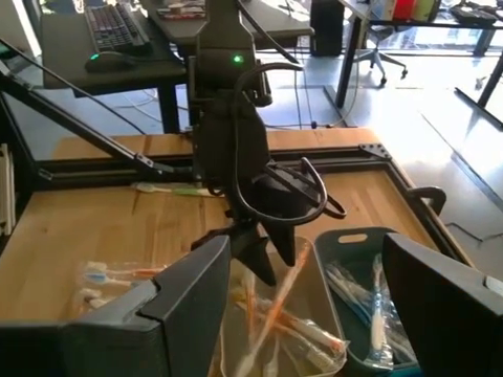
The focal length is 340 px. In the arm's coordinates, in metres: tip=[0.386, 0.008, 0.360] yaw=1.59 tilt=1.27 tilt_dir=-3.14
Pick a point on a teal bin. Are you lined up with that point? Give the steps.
Teal bin: at (347, 246)
Going straight down, the gripper lands: below the picture
Error right in the picture: about 0.107 m
Error up in the picture: about 0.286 m
Picture right, in the arm's axes = (cos(yaw), sin(yaw)) = (cos(1.59), sin(1.59)) = (-0.019, 1.000)
Picture up, in the arm's axes = (-sin(yaw), cos(yaw)) = (-1.000, -0.019)
Move = error right * picture right + error up * picture up = 0.107 * (-0.019, 1.000) + 0.286 * (-1.000, -0.019) = (-0.288, 0.102) m
Goal = tip + move = (0.386, 0.008) + (-0.288, 0.102) = (0.098, 0.110) m
Length of the move = sqrt((-0.288)^2 + 0.102^2) = 0.306 m
Lined up (within 0.02 m)? 0.306 >= 0.02, so no
